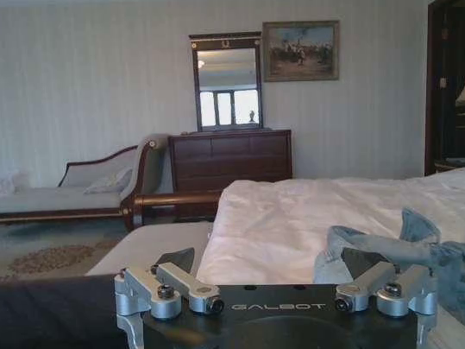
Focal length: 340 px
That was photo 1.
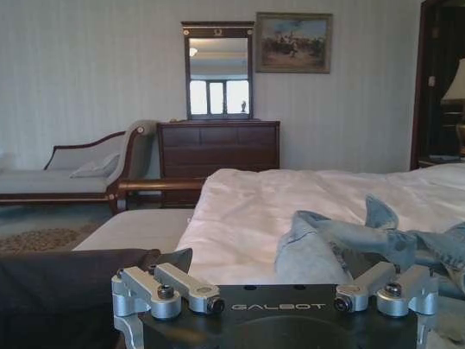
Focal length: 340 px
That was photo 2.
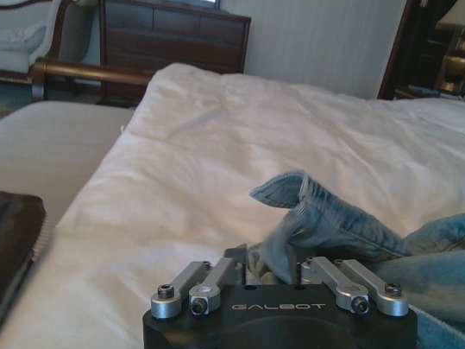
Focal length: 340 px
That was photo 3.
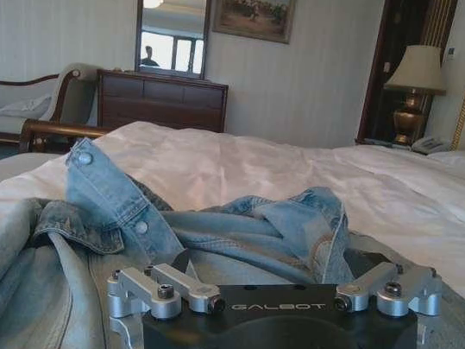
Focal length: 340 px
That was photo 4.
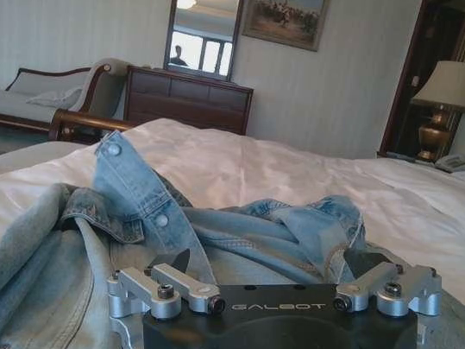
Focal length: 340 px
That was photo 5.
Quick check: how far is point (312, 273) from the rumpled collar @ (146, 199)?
0.9 ft
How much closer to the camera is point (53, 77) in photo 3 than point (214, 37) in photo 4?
6.9 ft
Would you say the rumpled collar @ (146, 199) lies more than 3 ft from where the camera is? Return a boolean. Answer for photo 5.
False
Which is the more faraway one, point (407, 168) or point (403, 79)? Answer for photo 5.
Point (403, 79)
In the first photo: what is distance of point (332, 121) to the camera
12.1 ft
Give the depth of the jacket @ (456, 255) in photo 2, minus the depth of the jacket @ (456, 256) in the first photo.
0.3 ft
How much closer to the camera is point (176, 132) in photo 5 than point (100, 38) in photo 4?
6.5 ft
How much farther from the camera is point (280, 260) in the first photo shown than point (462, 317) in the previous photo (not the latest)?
1.3 ft
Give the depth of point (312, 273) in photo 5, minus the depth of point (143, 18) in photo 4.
-9.5 ft
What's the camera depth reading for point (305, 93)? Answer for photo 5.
12.0 ft
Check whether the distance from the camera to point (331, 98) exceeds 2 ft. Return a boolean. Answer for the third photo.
True
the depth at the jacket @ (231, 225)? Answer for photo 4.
1.9 ft
